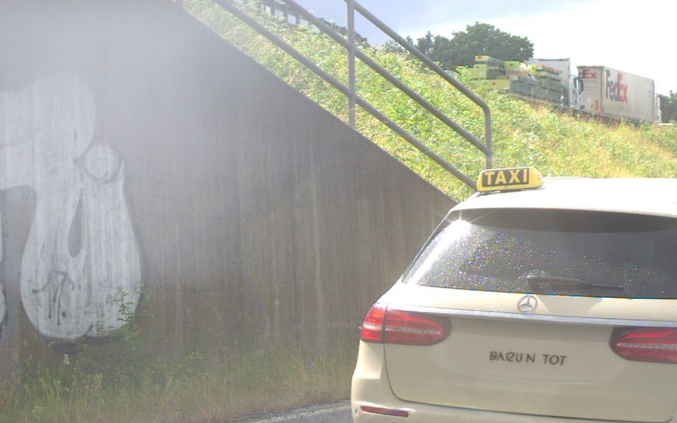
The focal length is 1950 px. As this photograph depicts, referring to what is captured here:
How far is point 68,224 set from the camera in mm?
13531

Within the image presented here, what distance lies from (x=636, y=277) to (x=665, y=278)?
0.35ft

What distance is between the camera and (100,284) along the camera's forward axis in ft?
45.4

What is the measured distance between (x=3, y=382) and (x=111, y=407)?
1.21m

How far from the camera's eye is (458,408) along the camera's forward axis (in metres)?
7.64

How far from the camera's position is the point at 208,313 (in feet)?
48.3

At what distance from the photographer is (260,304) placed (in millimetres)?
15199

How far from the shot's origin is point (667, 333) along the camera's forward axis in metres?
7.34

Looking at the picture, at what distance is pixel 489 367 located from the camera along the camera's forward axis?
25.1 feet

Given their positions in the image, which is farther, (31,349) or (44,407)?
(31,349)

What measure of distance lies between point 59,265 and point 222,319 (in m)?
1.81

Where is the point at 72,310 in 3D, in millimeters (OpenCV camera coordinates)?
(-1861, 692, 13592)

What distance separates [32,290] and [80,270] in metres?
0.55

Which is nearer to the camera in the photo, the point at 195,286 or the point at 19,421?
the point at 19,421

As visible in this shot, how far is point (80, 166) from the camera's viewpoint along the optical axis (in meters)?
13.7

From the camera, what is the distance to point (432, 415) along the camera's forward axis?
7.73 metres

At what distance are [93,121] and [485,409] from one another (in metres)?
6.78

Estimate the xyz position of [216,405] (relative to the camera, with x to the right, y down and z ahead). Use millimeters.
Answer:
(-758, 1197, 12064)

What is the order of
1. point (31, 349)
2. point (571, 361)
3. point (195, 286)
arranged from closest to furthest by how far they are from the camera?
1. point (571, 361)
2. point (31, 349)
3. point (195, 286)

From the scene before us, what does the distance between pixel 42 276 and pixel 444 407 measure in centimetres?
615

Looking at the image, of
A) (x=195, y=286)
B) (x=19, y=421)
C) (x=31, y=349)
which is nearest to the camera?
(x=19, y=421)

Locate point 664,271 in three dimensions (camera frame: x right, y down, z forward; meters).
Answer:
(1.26, 0.23, 7.53)

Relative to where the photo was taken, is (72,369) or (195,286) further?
(195,286)
